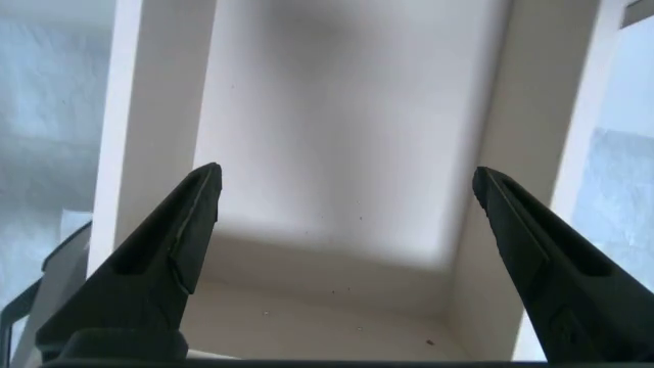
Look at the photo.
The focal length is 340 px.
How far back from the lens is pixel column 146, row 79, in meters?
0.277

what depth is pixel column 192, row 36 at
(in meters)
0.339

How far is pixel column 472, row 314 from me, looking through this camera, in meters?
0.347

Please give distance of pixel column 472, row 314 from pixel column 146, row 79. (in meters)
0.381

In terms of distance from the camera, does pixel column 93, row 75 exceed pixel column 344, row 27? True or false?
true

